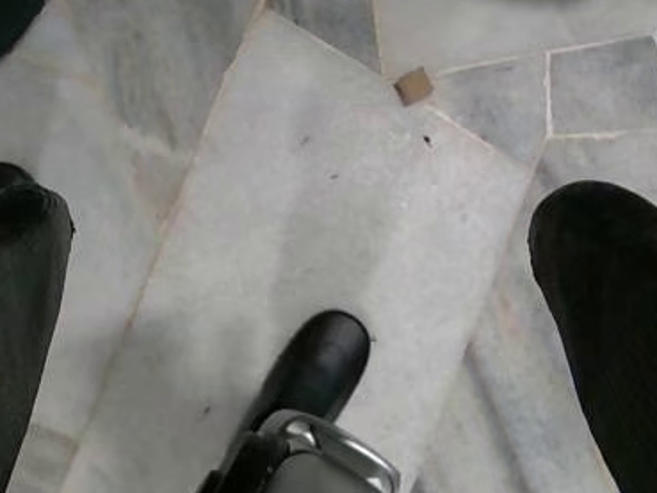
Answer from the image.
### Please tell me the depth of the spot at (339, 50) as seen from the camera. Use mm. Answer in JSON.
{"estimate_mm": 645}

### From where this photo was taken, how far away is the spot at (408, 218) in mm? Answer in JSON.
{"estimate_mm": 654}

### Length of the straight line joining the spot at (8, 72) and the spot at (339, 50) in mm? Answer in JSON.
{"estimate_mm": 307}

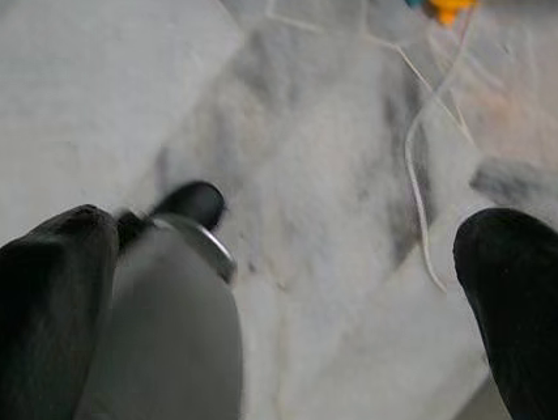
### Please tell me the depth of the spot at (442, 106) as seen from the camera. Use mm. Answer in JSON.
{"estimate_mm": 655}

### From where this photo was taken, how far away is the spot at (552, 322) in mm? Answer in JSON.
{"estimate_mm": 74}

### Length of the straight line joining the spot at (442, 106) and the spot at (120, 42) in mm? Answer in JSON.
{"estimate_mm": 389}

